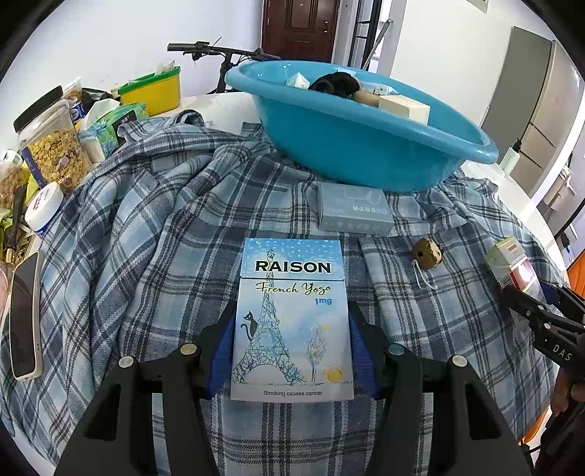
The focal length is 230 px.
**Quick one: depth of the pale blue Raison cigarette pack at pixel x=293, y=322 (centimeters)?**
10.2

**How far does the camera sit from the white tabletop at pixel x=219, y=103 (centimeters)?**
37.8

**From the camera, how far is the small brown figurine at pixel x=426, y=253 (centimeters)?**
16.3

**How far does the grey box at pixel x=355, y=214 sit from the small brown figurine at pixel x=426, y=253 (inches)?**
2.7

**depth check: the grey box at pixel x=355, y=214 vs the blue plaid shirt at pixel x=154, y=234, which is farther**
grey box

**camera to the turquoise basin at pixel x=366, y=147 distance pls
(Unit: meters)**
0.158

